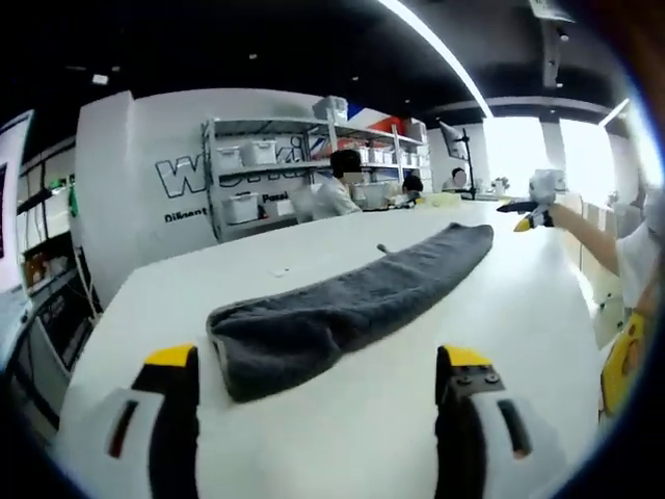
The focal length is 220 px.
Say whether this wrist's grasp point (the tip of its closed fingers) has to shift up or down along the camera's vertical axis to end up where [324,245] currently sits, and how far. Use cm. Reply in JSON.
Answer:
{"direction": "up", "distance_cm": 6.5}

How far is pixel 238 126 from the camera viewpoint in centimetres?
212.4

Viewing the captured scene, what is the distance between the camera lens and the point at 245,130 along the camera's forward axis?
2291 millimetres

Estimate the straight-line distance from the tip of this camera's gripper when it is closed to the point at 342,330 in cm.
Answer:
10.9

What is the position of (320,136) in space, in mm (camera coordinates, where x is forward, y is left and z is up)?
(3075, 112, 1756)

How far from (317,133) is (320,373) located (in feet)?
10.939

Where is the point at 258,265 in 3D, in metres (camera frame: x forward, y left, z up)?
(0.564, 0.185, -0.040)

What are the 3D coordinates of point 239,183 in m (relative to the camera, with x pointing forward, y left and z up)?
(2.332, 1.028, 0.779)

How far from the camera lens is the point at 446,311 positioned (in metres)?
0.261

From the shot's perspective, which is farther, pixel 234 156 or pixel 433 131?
pixel 433 131

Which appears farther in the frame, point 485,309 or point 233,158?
point 233,158

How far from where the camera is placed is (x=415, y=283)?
329mm

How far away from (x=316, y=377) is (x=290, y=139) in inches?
124.85

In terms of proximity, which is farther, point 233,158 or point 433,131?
point 433,131

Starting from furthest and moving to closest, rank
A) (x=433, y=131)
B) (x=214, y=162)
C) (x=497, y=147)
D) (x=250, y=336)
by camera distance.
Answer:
(x=433, y=131) → (x=497, y=147) → (x=214, y=162) → (x=250, y=336)

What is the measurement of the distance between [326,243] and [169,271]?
0.543m

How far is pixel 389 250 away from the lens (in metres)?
0.565

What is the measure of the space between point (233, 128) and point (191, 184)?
2.699 ft

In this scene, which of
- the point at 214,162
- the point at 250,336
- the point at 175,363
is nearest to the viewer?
the point at 175,363

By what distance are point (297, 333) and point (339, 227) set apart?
78.6 centimetres

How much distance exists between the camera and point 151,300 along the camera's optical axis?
37.5 cm

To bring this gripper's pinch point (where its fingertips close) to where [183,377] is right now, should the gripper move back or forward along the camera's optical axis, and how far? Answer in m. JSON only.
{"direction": "back", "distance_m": 0.059}

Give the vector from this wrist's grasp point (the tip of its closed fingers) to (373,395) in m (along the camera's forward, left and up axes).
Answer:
(0.034, -0.043, -0.076)

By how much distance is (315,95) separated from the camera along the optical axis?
10.036 feet

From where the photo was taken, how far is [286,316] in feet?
0.779

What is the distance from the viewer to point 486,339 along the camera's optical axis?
7.35 inches

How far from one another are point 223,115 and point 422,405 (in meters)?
3.081
